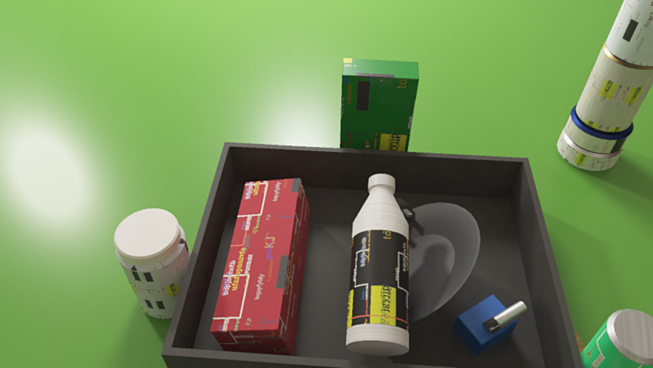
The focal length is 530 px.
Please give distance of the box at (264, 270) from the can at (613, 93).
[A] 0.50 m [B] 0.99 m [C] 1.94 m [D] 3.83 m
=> [A] 0.50 m
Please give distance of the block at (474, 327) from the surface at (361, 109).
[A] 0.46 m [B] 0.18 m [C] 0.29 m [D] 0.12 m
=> [C] 0.29 m
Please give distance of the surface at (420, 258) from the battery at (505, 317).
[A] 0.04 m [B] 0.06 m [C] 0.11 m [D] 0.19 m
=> [C] 0.11 m
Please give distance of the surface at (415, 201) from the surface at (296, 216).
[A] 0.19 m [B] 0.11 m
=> [A] 0.19 m
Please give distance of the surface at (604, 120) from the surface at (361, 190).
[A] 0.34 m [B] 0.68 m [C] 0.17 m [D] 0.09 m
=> [A] 0.34 m
